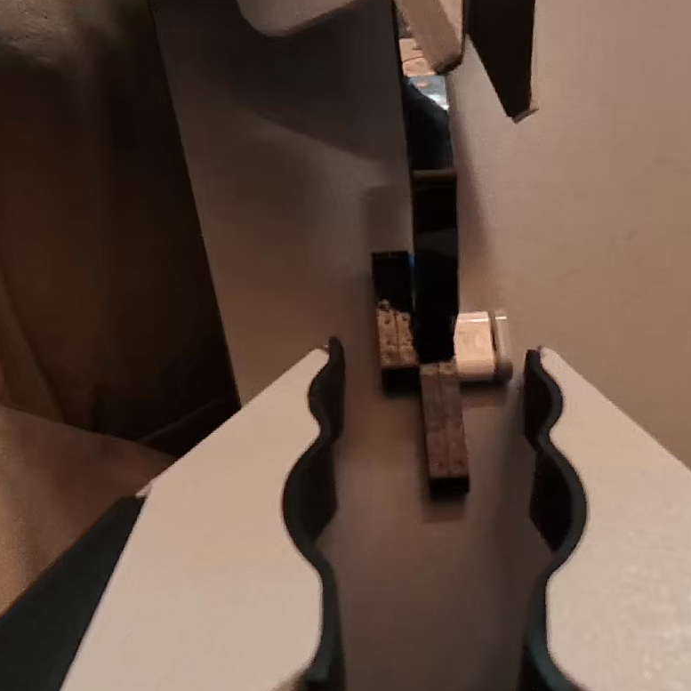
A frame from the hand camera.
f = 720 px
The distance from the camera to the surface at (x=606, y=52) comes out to 7.3 inches.
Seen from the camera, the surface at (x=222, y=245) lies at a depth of 6.7 inches.
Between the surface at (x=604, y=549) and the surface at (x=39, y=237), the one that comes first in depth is the surface at (x=604, y=549).
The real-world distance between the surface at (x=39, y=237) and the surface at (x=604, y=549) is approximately 8.2 inches.
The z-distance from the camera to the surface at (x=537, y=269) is 6.4 inches.
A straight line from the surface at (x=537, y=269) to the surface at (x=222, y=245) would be 2.8 inches long.
